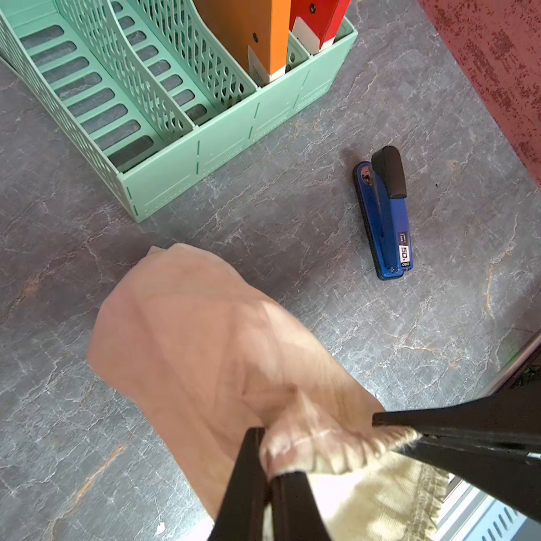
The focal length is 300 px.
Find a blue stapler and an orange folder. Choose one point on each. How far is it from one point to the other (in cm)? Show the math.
Blue stapler: pixel (381, 185), depth ≈ 38.0 cm
Orange folder: pixel (249, 25), depth ≈ 28.6 cm
Offset in the image plane ≈ 19.7 cm
Depth offset = 38.0 - 28.6 = 9.4 cm
Distance = √(offset in the image plane² + depth offset²) = √(19.7² + 9.4²) = 21.8 cm
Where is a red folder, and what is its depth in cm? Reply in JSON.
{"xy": [314, 23], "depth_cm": 32.6}
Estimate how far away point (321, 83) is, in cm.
40.5
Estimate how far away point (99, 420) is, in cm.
28.6
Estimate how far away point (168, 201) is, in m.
0.347
